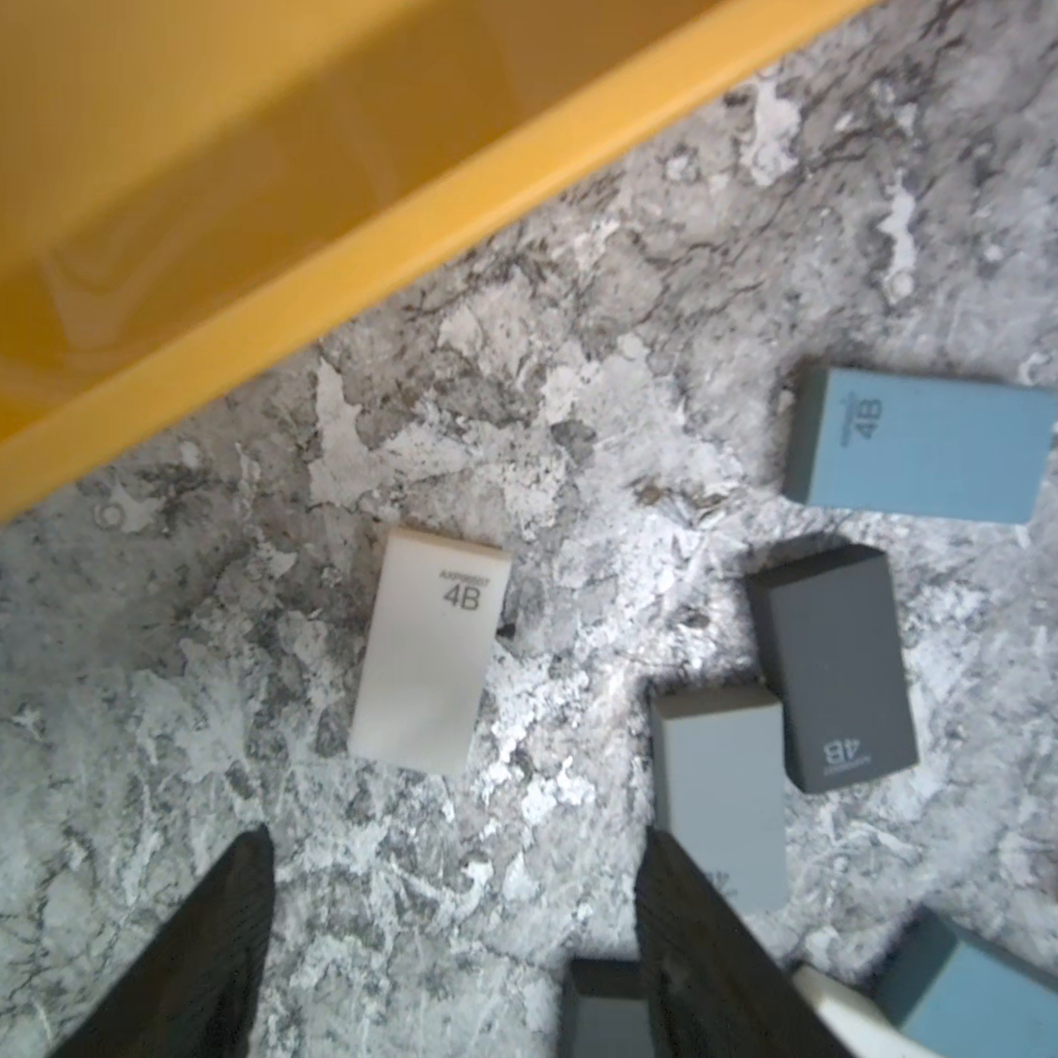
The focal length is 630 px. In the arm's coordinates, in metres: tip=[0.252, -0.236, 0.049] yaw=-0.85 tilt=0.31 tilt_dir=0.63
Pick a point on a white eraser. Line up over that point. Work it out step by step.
White eraser: at (432, 653)
Where the gripper would land: (438, 748)
Gap right in the picture: about -0.001 m
Gap up in the picture: about 0.019 m
Picture right, in the arm's axes = (cos(yaw), sin(yaw)) = (cos(-0.85), sin(-0.85)) = (0.660, -0.751)
Picture up, in the arm's axes = (-sin(yaw), cos(yaw)) = (0.751, 0.660)
Move = gap right * picture right + gap up * picture up = -0.001 * (0.660, -0.751) + 0.019 * (0.751, 0.660) = (0.014, 0.013) m
Target = tip + move = (0.252, -0.236) + (0.014, 0.013) = (0.266, -0.223) m
Length of the move = sqrt(0.014^2 + 0.013^2) = 0.019 m
Lined up to begin with (within 0.02 m)? 0.019 < 0.02, so yes
